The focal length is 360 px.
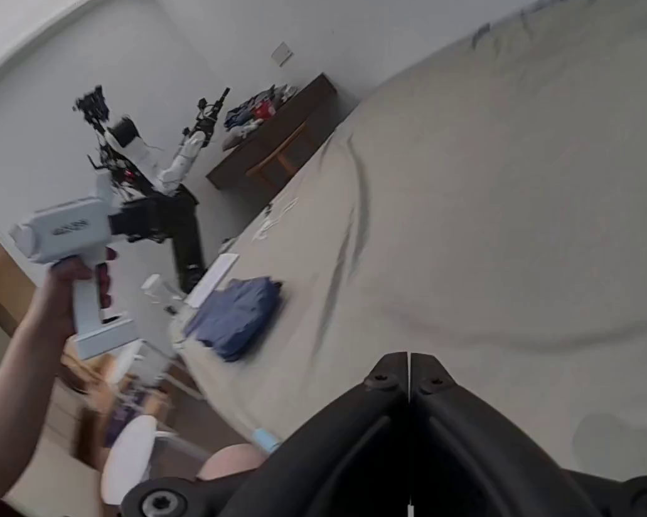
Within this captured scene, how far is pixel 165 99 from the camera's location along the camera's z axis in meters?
2.25

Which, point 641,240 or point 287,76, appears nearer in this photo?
point 641,240

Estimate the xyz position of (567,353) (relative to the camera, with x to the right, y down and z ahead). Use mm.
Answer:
(180, 80, 223)

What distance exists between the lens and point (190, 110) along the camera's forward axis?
2.35 meters

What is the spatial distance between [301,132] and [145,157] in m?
0.78

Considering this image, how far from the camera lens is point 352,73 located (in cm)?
171.0

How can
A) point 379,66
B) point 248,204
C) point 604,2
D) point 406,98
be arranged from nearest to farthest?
point 604,2 → point 406,98 → point 379,66 → point 248,204

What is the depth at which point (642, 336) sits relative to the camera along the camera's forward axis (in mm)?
180

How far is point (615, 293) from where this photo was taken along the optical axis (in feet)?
0.71

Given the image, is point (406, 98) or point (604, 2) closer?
point (604, 2)

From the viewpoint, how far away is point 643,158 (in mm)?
255

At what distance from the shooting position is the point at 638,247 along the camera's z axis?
0.715 feet

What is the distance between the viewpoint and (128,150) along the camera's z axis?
1438mm

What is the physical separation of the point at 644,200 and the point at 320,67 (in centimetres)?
190.0

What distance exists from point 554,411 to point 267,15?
215.1 centimetres

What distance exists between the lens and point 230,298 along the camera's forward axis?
78.8 cm

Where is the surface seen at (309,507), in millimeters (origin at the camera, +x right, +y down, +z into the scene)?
(-5, 44, 54)

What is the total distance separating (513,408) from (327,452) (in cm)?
22.8

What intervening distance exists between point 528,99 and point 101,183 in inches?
26.81

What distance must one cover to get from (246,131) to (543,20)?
145.4cm

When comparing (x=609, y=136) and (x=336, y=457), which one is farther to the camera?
(x=609, y=136)

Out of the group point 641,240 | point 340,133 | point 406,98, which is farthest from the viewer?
point 340,133

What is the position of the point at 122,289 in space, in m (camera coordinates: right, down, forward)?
(-1.304, 0.230, 2.119)
